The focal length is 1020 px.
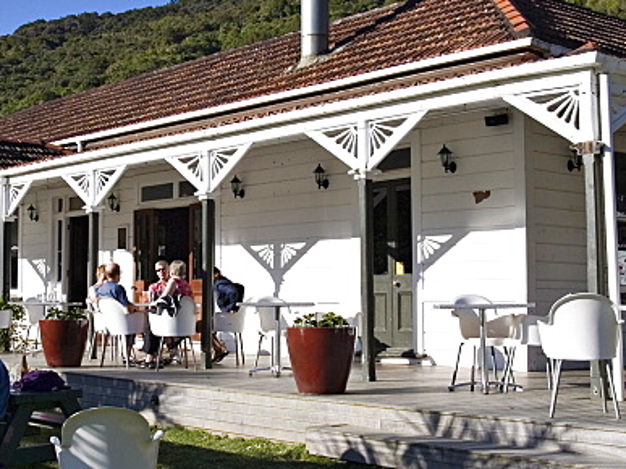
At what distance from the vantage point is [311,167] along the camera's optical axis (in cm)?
1235

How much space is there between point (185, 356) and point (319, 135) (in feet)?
10.9

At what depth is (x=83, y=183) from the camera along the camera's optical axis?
12791 millimetres

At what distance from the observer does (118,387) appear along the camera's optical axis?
33.0ft

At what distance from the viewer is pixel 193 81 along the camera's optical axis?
1579cm

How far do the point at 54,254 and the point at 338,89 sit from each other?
647cm

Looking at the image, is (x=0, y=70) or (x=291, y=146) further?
(x=0, y=70)

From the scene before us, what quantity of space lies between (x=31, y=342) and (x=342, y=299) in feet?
13.2

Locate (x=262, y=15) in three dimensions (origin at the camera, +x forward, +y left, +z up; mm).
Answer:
(46107, 2312, 9964)

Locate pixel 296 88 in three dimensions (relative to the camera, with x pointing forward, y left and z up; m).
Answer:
(12.60, 0.21, 1.81)

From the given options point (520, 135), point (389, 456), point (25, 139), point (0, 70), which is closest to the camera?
point (389, 456)

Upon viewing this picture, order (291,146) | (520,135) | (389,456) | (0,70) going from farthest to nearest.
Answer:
(0,70) > (291,146) > (520,135) > (389,456)

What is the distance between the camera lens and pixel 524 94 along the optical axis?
8.59 m

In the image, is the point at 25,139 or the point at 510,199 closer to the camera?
the point at 510,199

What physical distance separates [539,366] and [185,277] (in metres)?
4.57

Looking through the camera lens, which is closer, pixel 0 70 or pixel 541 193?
pixel 541 193

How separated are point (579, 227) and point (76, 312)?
5.58m

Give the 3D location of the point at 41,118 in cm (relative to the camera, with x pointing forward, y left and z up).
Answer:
(1934, 525, 223)

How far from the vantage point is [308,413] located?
8238 millimetres

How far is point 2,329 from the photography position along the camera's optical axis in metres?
13.3

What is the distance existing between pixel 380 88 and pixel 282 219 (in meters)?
2.55

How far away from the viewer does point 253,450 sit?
8.11 metres

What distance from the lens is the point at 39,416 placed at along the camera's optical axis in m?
7.09
